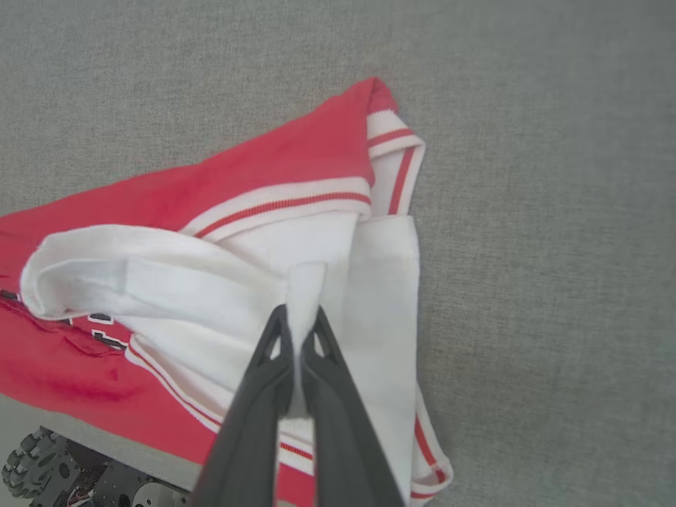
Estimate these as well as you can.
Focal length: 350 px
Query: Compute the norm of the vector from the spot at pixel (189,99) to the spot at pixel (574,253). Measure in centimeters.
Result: 17.8 centimetres.
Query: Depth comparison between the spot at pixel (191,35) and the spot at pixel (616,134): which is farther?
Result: The spot at pixel (191,35).
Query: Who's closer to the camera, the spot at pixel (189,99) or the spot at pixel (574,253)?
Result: The spot at pixel (574,253).
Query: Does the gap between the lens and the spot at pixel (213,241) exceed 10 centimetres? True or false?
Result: True.
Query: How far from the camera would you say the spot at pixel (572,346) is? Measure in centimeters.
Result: 13.0 centimetres.
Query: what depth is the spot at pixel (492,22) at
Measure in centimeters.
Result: 14.1 centimetres.
